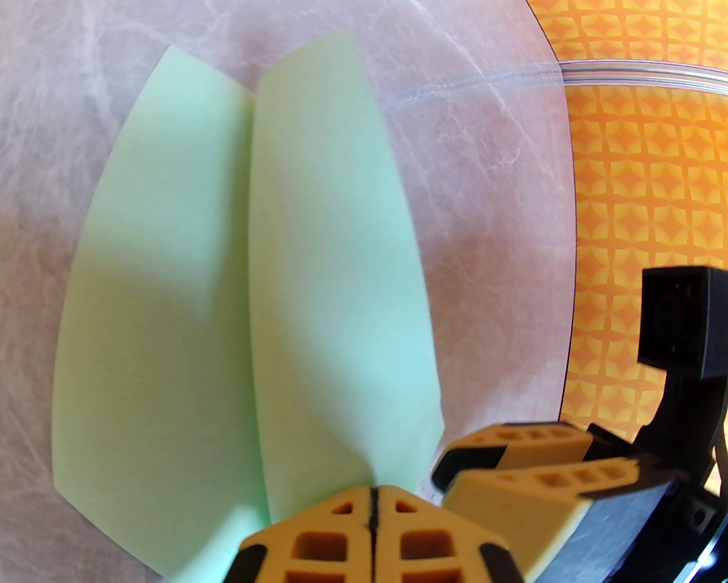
(1) How far is the surface at (576,116) from where the picture was taken?
Solution: Roughly 51 centimetres.
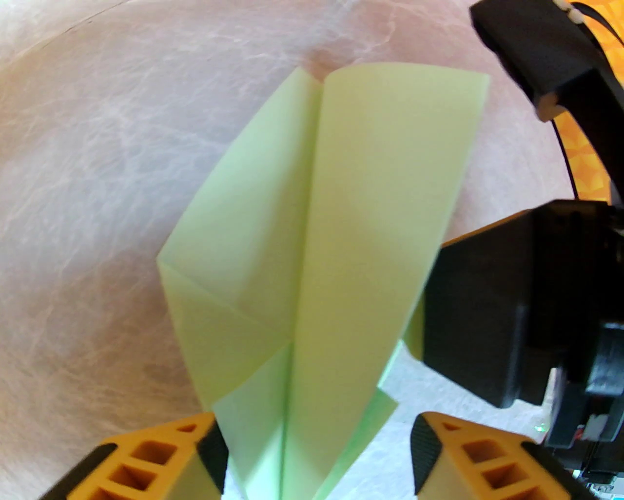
(2) How far is the surface at (447,409) from where the picture was taken?
Solution: Roughly 16 centimetres.
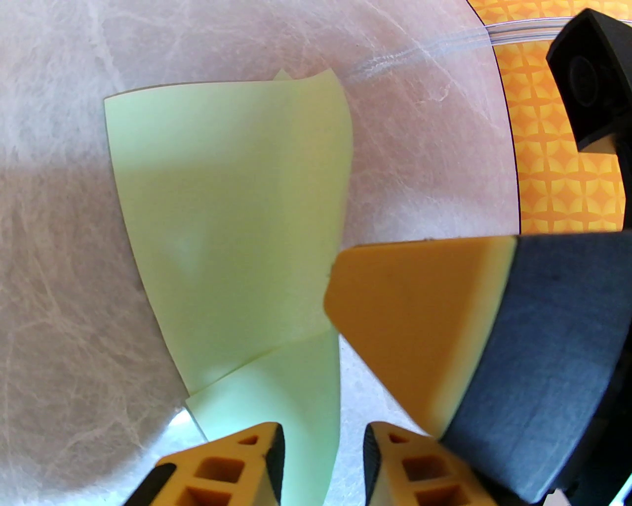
(3) How far is the surface at (398,270) from where the picture was taken?
Solution: Roughly 7 centimetres.
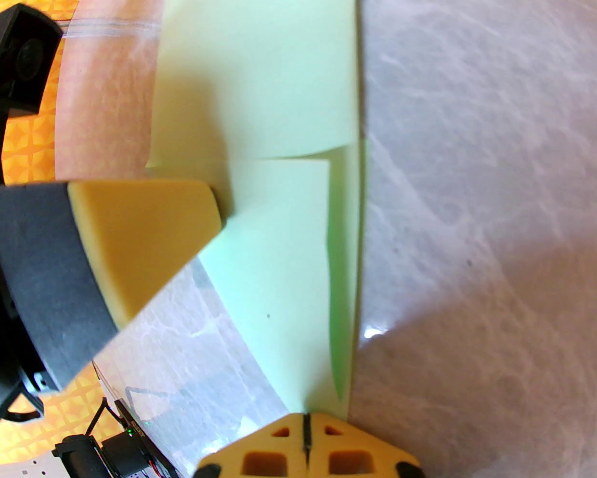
(4) How far is the surface at (323,145) from where the picture was taken?
Solution: Roughly 6 centimetres.
